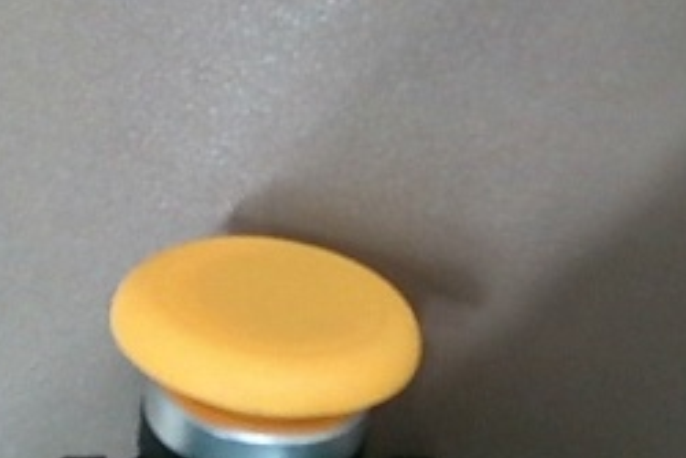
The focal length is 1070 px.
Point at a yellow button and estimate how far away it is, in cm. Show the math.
Pixel: (245, 324)
Endpoints: (113, 327), (415, 327)
Span in pixels = 415 − 113 = 302 px
Actual span ≈ 3.8 cm
Distance = focal length × actual span ÷ span in pixels = 1070 × 3.8 ÷ 302 = 13.5 cm
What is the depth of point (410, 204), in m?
0.15
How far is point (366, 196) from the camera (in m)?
0.15
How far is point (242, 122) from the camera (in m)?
0.15
